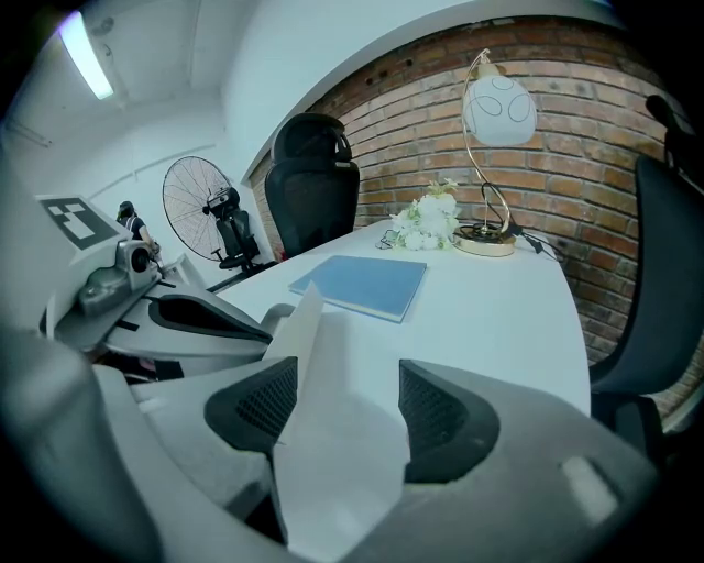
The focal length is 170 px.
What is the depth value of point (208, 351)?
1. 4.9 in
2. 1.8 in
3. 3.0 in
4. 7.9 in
3
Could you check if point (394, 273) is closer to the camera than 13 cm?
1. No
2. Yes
1
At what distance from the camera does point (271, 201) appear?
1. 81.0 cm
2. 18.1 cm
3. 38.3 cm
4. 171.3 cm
3
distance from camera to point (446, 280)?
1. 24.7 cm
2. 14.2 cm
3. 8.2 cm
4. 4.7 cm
1
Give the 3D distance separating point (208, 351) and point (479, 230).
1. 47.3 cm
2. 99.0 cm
1
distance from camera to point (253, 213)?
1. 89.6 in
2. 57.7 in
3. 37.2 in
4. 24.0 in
1
